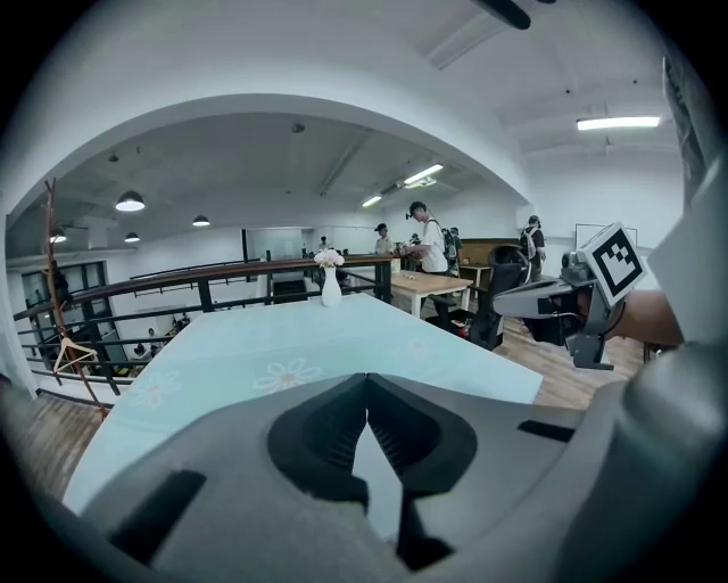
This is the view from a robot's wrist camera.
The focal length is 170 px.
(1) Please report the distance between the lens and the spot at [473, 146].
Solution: 148.4 cm
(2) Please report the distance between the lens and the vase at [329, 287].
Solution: 85.0 cm
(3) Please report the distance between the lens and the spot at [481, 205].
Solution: 367.7 cm
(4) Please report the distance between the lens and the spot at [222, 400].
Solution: 26.1 cm
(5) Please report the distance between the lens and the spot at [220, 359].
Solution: 39.6 cm
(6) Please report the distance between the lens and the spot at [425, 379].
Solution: 35.1 cm
